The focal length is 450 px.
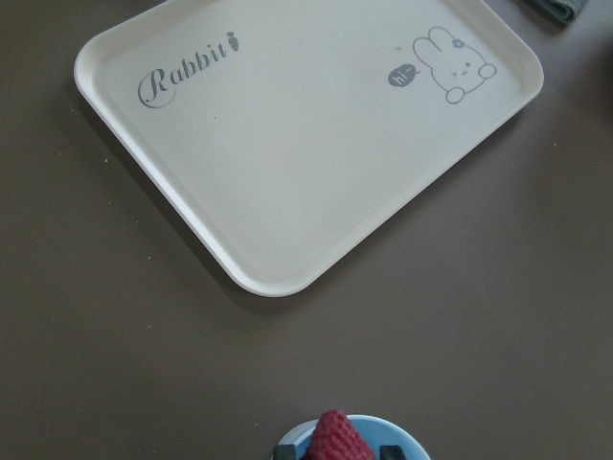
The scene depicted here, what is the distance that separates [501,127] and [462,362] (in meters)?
0.186

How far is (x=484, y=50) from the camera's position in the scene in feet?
1.216

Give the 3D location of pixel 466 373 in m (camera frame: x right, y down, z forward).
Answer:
(0.103, 0.091, 0.287)

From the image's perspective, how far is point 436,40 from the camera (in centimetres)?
36.4

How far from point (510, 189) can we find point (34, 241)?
32.6 cm

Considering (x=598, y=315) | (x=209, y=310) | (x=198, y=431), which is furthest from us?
(x=598, y=315)

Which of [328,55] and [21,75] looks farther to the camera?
[328,55]

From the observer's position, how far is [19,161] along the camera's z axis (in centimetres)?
27.7

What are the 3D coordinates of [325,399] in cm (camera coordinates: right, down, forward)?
(1.1, 10.0, 26.7)

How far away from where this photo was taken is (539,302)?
0.312 meters

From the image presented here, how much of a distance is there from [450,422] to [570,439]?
0.083 metres

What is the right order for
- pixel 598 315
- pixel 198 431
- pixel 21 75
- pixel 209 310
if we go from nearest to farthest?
pixel 198 431 → pixel 209 310 → pixel 21 75 → pixel 598 315

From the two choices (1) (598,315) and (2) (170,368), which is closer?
(2) (170,368)

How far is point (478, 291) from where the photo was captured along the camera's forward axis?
1.004 feet

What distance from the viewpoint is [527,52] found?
367 millimetres

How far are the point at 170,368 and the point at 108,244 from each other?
8.4cm

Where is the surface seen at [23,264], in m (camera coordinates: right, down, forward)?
(-0.166, 0.019, 0.260)

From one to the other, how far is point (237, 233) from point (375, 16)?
215mm

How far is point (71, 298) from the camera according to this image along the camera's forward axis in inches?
10.21

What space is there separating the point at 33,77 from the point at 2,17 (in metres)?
0.053

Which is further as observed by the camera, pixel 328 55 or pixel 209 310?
pixel 328 55

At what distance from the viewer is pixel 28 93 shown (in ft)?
0.955

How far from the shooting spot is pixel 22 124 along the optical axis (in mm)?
285
